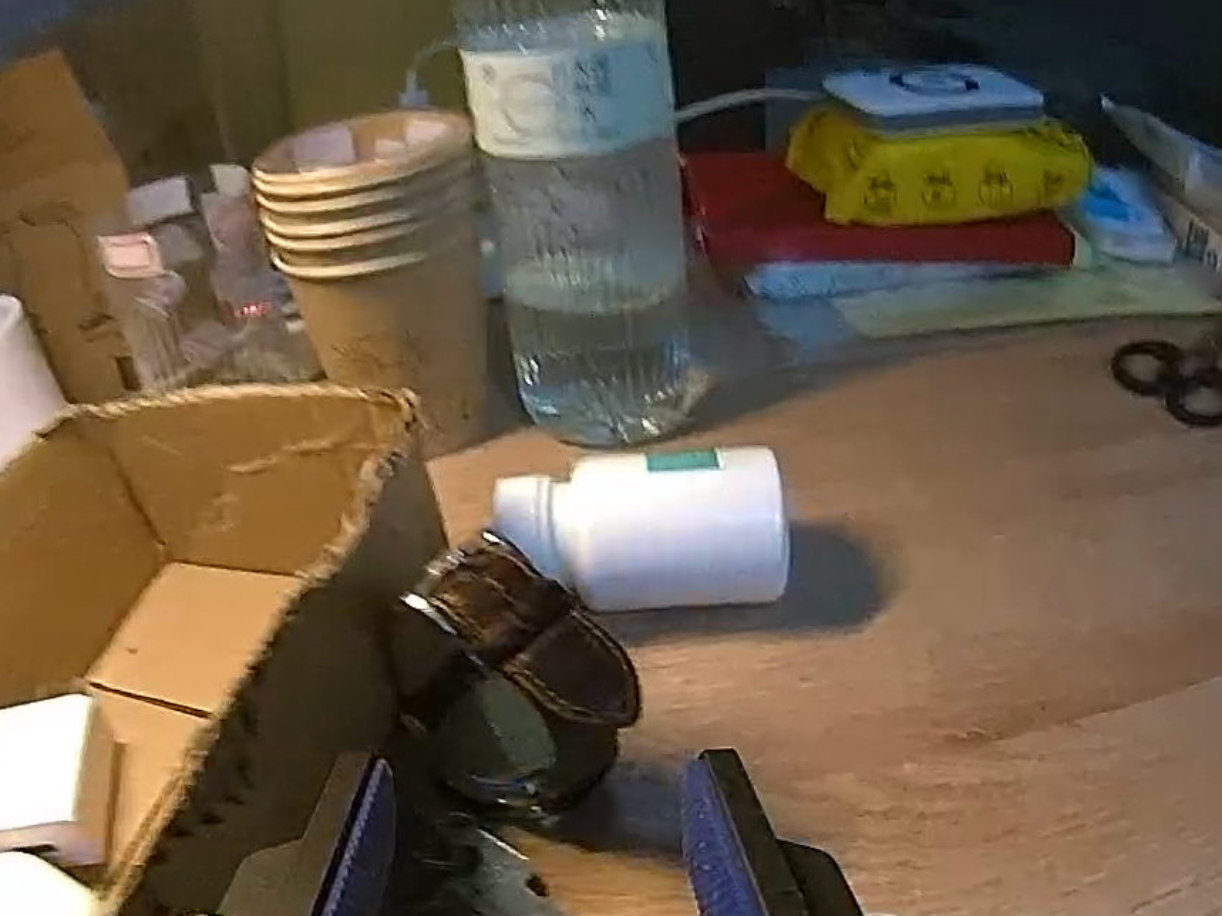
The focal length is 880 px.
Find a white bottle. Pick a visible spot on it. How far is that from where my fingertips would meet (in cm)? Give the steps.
Where the fingertips would meet: pixel (543, 784), depth ≈ 12.9 cm
White bottle: pixel (660, 524), depth ≈ 22.1 cm
Forward = object depth - fingertip depth = 22.1 - 12.9 = 9.2 cm
Right of the fingertips ≈ 3.0 cm
Down from the fingertips ≈ -4.1 cm
Straight-line distance = sqrt(forward^2 + right^2 + down^2) = sqrt(9.2^2 + 3.0^2 + (-4.1)^2) = 10.5 cm
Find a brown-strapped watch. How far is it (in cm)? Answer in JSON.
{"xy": [512, 676], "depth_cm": 16.3}
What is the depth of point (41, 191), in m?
0.30
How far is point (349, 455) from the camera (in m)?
0.23
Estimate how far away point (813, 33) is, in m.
0.46
